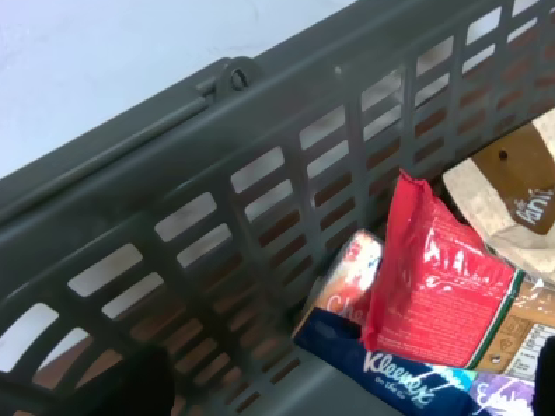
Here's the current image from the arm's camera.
**Tell me the distance from the viewpoint to the point at x=199, y=104. [millimetres] Digits only.**
167

**Tell me the distance from the viewpoint to the point at x=473, y=346. [millimetres] Digits only.**
220

**Tell me the distance from the viewpoint to the point at x=425, y=25. [millimetres] Digits only.**
204

**Tell me the distance from the viewpoint to the point at x=238, y=335. [millimetres] Digits only.**
256

